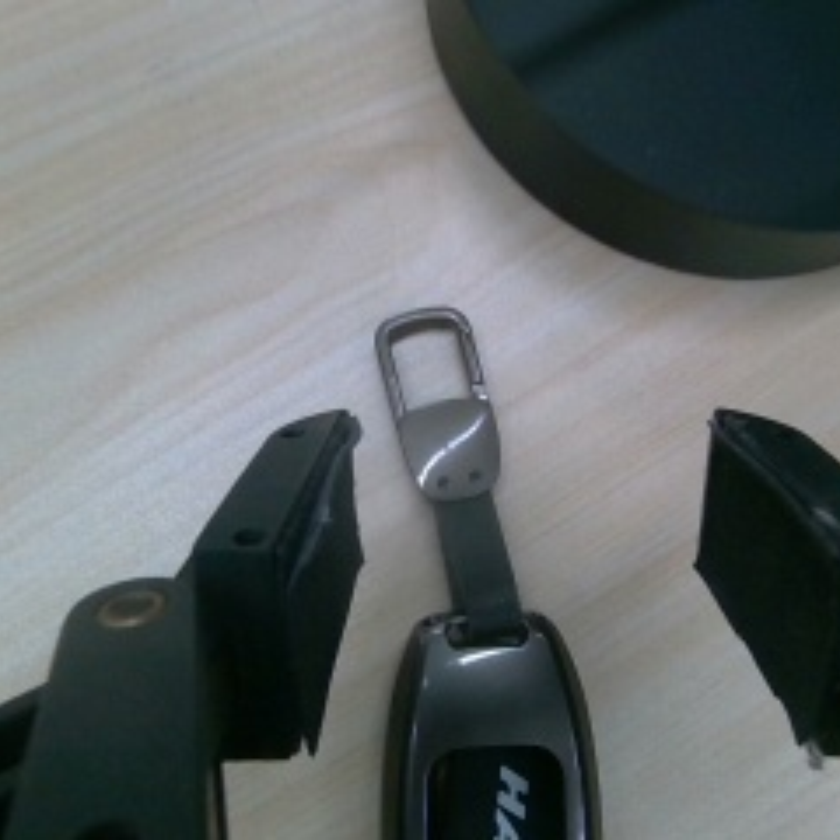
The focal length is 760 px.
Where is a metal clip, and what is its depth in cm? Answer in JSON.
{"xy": [446, 428], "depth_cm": 16.0}
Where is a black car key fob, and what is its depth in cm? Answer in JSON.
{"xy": [491, 771], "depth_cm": 13.7}
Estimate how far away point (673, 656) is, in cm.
16.4
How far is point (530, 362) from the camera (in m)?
0.17
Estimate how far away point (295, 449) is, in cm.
9.3
